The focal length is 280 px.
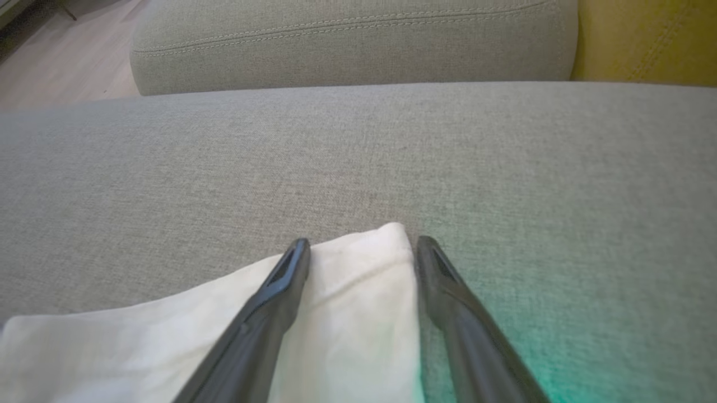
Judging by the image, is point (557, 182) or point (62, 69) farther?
point (62, 69)

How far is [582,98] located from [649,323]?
0.10 m

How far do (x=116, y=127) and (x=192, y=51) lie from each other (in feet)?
0.64

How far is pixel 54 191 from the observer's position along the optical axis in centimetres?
15.9

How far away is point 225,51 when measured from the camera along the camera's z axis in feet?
1.02

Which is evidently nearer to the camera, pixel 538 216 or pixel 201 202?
pixel 538 216

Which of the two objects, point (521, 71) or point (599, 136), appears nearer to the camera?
point (599, 136)

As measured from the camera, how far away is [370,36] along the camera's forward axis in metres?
0.27

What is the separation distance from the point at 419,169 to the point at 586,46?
0.29 m

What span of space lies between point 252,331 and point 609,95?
17.7 centimetres

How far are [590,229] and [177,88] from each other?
1.438 feet

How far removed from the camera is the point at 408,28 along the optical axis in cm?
26.5

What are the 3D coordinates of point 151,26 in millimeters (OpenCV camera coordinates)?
(-264, -251, 336)

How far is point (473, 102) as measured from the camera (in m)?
0.14

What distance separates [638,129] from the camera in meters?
0.11

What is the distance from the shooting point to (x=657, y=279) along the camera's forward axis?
0.08 meters

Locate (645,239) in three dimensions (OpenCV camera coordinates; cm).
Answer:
(9.5, 0.5, 8.7)

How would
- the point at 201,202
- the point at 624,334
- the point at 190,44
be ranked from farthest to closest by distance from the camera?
1. the point at 190,44
2. the point at 201,202
3. the point at 624,334

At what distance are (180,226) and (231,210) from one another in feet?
0.08

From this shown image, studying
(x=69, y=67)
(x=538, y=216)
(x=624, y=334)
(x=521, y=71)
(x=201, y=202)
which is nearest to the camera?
(x=624, y=334)

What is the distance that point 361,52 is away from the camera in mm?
283

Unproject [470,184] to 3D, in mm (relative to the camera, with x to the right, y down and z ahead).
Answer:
(44, -16, 110)

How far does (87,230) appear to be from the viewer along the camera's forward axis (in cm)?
13.5
